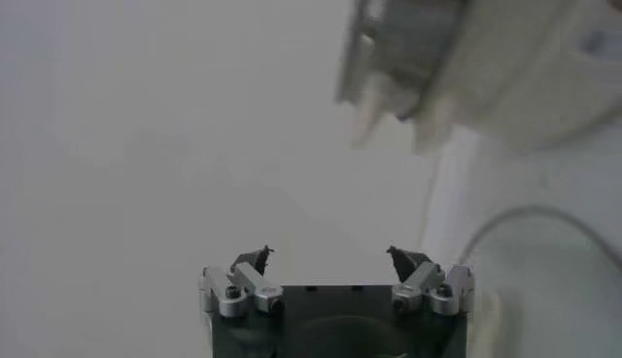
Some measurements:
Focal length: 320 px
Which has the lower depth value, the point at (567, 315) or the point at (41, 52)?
The point at (567, 315), I think.

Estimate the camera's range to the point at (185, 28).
It's 0.602 metres away.

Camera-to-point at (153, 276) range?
Depth: 0.569 metres.

